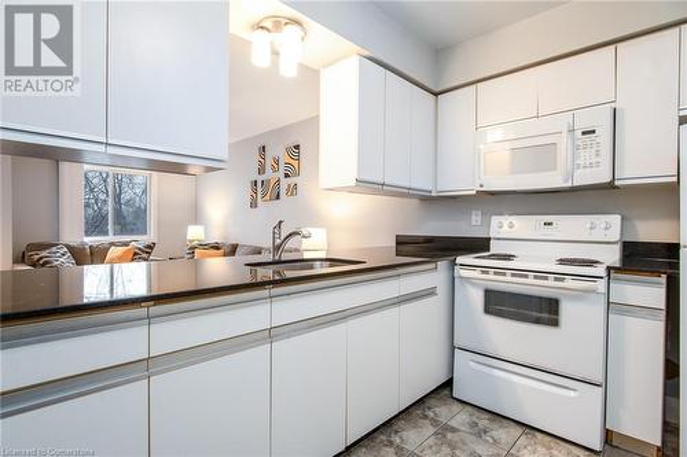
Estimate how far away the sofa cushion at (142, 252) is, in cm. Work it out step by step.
Edge pixels: (130, 245), (155, 245)
True size ≈ 34.5 cm
Size in the image = 155 − 130 = 25 px
Focal length ≈ 340 px
Distance from the camera = focal length × true size / size in the image = 340 × 34.5 / 25 = 469.2 cm
